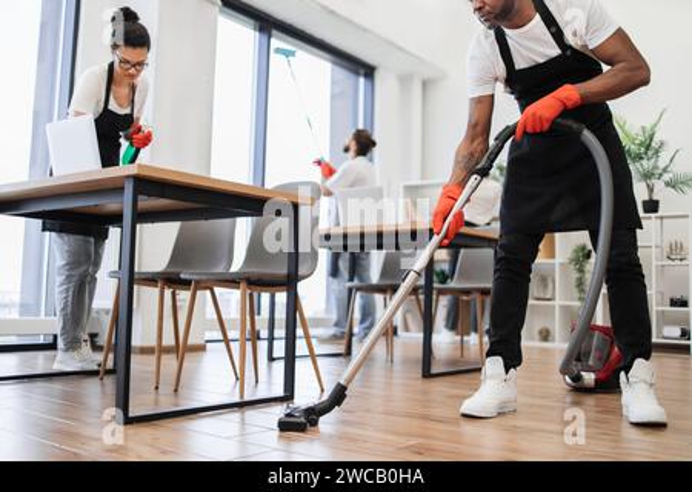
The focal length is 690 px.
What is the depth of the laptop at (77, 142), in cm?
212.1
